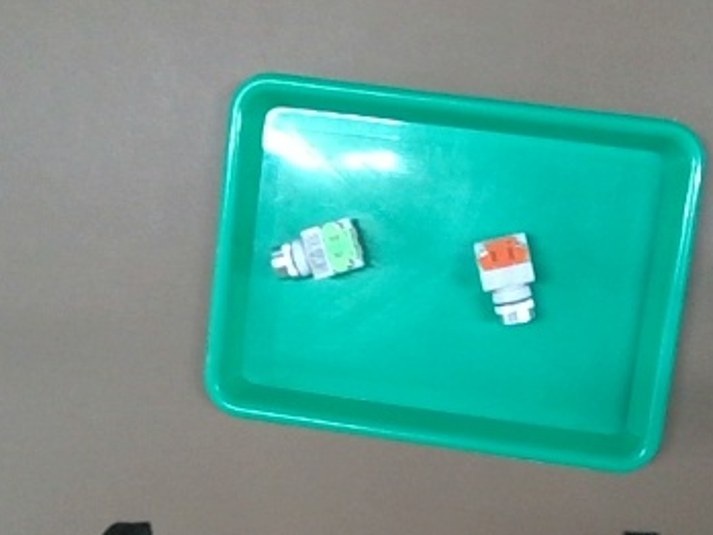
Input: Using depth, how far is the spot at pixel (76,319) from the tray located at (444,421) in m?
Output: The actual distance between the spot at pixel (76,319) and the tray located at (444,421) is close to 0.297 m.
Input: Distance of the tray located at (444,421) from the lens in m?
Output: The distance from the camera to the tray located at (444,421) is 0.589 m.
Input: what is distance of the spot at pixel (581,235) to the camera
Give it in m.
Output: Looking through the camera, the spot at pixel (581,235) is about 0.568 m away.
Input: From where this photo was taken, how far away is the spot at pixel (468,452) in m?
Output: Measured from the camera, the spot at pixel (468,452) is 0.596 m away.
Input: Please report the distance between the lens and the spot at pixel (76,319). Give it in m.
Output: The photo places the spot at pixel (76,319) at a depth of 0.640 m.
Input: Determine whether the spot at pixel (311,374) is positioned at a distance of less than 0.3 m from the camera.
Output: nope
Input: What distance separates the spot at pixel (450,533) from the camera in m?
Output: By my estimate, the spot at pixel (450,533) is 0.604 m from the camera.
